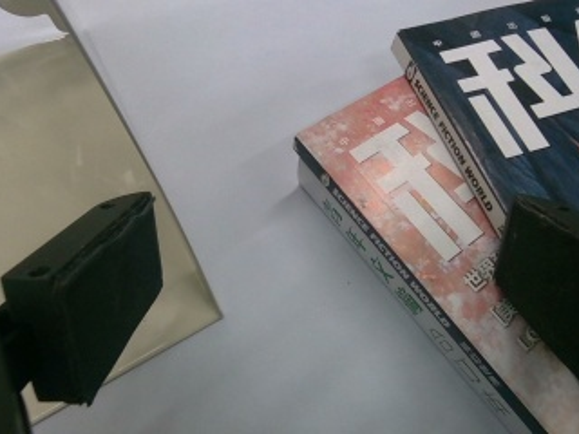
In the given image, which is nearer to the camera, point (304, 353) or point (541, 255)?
point (541, 255)

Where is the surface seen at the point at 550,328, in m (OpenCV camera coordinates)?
(0.052, 0.022, 0.075)

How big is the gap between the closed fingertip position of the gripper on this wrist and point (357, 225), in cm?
0.5

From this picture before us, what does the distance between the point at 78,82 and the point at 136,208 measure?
99 mm

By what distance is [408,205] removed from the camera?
10.6cm

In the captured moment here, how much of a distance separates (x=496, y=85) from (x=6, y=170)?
6.41 inches

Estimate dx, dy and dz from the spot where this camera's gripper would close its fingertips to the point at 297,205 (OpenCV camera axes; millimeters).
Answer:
(-11, -6, 22)

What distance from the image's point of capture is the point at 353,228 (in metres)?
0.12

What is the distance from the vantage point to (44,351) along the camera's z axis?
0.208 feet

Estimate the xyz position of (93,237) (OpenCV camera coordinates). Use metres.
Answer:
(-0.036, 0.004, 0.073)

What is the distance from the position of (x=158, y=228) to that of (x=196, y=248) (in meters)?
0.01

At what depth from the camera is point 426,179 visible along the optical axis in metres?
0.11

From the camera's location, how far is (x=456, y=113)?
0.361 ft

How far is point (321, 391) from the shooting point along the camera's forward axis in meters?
0.11

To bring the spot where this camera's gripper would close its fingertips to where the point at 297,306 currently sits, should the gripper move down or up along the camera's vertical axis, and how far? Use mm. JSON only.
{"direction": "down", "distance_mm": 25}

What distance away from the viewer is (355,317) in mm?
118

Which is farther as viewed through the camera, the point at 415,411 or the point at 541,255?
the point at 415,411

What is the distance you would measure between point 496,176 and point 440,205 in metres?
0.02

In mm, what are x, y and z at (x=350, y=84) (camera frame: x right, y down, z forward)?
(24, -53, 156)

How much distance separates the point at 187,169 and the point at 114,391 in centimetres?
7.3

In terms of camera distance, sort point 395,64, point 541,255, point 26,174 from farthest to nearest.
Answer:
point 395,64 → point 26,174 → point 541,255

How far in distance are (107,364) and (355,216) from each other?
6.9 centimetres

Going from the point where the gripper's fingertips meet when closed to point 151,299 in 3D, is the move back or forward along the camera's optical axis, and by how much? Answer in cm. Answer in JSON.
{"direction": "back", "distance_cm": 2.2}

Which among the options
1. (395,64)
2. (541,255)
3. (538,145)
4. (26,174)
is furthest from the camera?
(395,64)

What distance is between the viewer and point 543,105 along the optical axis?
0.11 meters

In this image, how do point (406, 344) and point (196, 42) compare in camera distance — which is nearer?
point (406, 344)

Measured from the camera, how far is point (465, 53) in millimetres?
119
